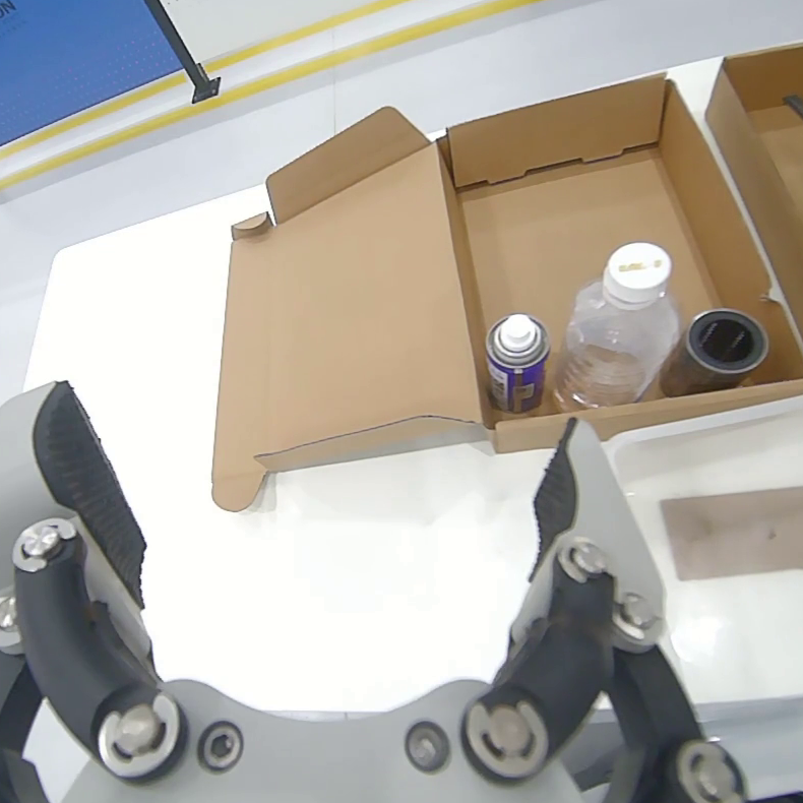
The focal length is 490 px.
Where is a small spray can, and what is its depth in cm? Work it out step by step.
Position in the image: (517, 345)
Edges: (488, 363), (546, 363)
Span in pixels = 546 - 488 = 58 px
Actual span ≈ 4.1 cm
Distance = focal length · actual span / span in pixels = 490 · 4.1 / 58 = 34.6 cm
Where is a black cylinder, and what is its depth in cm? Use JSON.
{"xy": [721, 349], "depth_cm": 33.8}
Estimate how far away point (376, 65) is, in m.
1.959
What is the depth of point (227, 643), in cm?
42.8
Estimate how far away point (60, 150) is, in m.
2.418
